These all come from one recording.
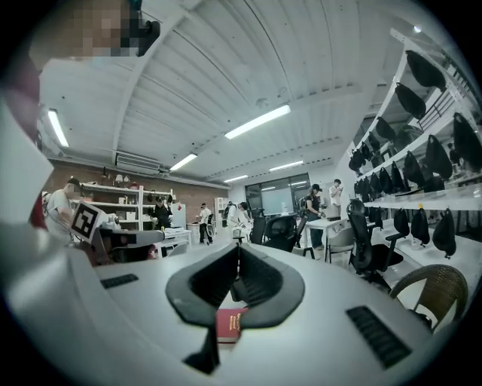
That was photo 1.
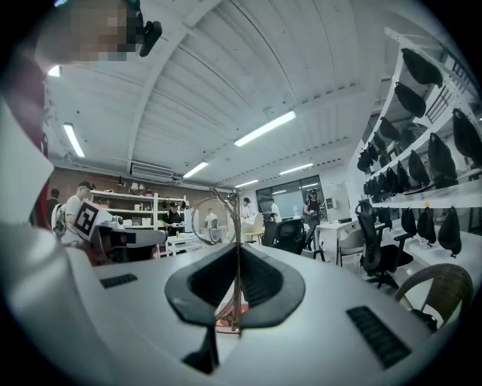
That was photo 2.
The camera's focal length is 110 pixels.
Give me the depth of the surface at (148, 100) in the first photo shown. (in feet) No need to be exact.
I'd say 4 feet.
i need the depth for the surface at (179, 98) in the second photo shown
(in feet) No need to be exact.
The surface at (179, 98) in the second photo shown sits about 4 feet away.
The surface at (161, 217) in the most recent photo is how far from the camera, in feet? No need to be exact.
Looks like 10 feet.
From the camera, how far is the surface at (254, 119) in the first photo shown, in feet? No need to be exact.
It's about 5 feet away.
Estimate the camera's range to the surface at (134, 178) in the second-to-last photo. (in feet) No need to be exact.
That's 10 feet.
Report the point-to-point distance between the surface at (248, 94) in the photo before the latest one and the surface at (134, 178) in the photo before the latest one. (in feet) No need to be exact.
Best guess: 14 feet.
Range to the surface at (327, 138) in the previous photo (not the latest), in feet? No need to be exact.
It's 9 feet away.
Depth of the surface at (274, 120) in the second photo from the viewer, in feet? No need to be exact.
About 5 feet from the camera.
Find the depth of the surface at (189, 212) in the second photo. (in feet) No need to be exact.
Around 13 feet.
